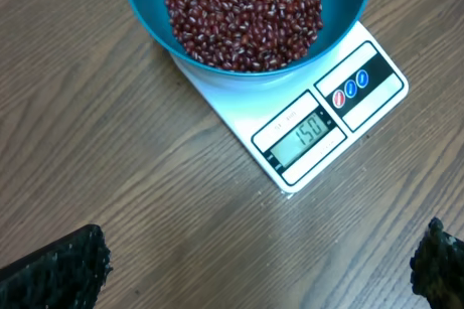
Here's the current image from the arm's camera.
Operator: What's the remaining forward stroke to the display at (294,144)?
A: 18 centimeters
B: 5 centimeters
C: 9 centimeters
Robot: A
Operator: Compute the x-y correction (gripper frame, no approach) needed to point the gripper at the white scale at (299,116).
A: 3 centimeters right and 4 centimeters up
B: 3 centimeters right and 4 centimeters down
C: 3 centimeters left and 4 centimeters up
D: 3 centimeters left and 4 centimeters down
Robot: B
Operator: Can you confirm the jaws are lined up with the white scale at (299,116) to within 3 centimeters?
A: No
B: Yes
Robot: A
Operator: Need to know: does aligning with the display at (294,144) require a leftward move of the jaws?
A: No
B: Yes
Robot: A
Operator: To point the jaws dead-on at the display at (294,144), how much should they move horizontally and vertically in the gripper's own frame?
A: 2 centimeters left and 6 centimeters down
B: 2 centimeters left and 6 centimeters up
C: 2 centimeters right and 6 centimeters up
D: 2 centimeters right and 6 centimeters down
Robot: D
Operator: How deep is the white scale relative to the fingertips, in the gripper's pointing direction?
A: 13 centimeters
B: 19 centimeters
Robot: B
